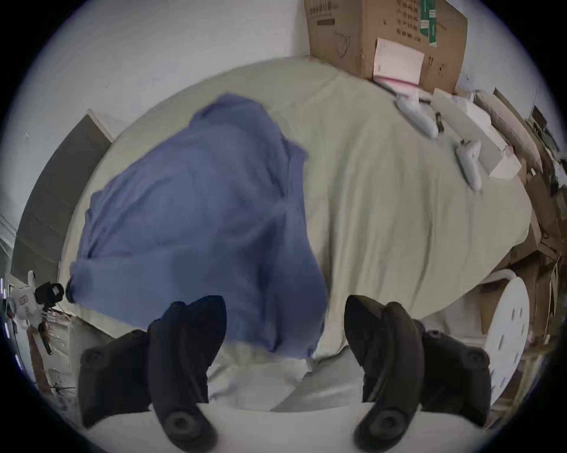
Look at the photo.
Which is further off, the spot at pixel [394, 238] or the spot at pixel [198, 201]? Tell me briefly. The spot at pixel [198, 201], I'd say.
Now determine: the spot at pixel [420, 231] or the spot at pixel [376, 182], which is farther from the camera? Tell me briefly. Farther: the spot at pixel [376, 182]
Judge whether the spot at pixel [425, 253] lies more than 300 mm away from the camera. No
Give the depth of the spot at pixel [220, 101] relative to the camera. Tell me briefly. Estimated at 329 mm.
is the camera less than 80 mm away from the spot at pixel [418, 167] No
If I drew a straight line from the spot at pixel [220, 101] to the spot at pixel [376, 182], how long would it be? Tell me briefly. Best guess: 408 mm.
